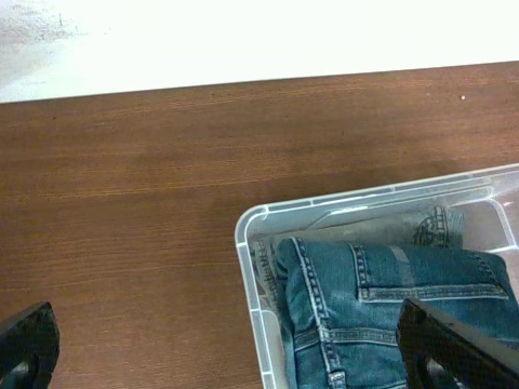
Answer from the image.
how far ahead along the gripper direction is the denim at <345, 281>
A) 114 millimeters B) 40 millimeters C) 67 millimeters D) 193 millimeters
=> D
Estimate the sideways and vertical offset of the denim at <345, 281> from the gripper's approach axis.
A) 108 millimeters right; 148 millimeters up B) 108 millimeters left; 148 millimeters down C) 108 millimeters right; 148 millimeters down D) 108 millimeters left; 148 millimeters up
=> C
